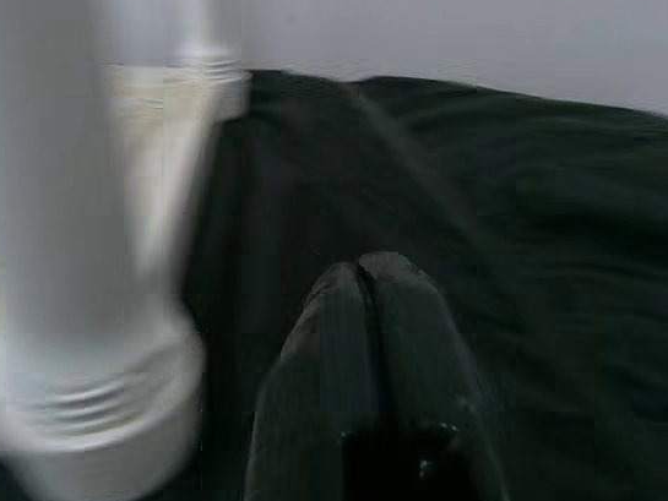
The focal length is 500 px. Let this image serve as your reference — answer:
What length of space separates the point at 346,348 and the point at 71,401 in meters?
0.092

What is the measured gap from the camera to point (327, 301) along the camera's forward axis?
0.245 feet

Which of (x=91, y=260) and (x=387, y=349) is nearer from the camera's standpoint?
(x=387, y=349)

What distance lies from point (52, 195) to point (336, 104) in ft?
1.213

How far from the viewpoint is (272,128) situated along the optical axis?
392 mm

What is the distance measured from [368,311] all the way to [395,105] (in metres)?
0.427

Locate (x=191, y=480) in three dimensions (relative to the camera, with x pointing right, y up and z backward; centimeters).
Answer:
(-4.7, -7.6, -16.4)

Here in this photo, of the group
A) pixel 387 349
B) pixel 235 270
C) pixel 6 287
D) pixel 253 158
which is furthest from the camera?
pixel 253 158

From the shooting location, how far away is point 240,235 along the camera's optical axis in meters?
0.269

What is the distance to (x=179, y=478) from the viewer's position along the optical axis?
0.162m

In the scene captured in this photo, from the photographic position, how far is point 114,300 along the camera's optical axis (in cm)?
11.9

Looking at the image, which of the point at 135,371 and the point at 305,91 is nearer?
the point at 135,371

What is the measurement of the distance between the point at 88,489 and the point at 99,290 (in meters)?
0.065

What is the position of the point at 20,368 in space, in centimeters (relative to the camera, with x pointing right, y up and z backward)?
(-7.6, -2.9, -11.9)

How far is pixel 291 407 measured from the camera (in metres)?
0.062

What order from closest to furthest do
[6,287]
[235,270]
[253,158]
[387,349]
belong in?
1. [387,349]
2. [6,287]
3. [235,270]
4. [253,158]

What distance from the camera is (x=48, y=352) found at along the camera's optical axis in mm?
117

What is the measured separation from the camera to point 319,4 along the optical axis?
1.516ft

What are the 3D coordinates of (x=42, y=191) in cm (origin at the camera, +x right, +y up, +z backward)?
(-5.9, 1.2, -9.6)

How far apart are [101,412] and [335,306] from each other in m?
0.087

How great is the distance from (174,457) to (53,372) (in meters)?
0.053

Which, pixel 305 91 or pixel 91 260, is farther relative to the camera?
pixel 305 91

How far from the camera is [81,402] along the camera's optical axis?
0.404 ft
